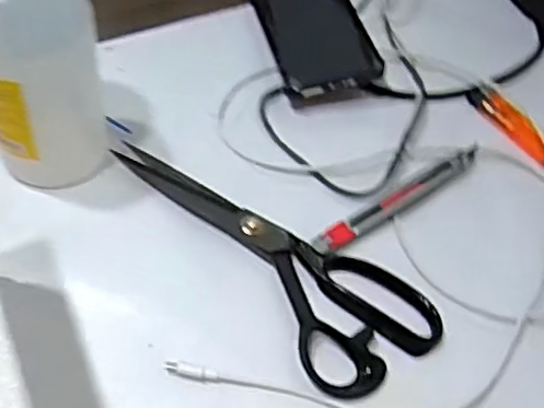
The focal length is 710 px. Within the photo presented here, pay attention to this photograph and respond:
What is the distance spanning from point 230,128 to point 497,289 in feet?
0.721

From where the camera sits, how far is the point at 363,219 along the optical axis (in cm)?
48.0

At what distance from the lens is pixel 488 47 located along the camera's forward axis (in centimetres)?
60.1

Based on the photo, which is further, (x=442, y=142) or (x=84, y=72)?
(x=442, y=142)

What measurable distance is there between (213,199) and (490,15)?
12.44 inches

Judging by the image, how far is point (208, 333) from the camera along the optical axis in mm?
428

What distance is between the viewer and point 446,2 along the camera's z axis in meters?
0.637

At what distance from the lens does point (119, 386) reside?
1.323ft

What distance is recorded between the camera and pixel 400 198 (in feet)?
1.614

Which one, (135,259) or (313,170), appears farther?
(313,170)

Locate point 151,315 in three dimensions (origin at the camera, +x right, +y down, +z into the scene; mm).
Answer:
(-74, 69, 433)

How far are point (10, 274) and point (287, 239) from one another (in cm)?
17.5

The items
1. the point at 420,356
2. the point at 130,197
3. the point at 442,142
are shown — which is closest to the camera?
the point at 420,356

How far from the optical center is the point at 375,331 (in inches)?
17.23

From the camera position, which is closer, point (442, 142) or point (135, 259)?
point (135, 259)

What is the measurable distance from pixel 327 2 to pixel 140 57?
0.526 feet

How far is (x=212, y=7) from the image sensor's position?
2.041ft

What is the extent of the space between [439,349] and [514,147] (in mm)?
178

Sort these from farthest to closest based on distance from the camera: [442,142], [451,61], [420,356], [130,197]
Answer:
[451,61], [442,142], [130,197], [420,356]

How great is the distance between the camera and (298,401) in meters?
0.405

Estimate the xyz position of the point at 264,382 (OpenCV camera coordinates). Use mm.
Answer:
(-5, 104, 410)

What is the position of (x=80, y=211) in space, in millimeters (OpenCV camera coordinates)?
(-128, 5, 469)

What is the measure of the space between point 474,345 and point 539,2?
14.17 inches
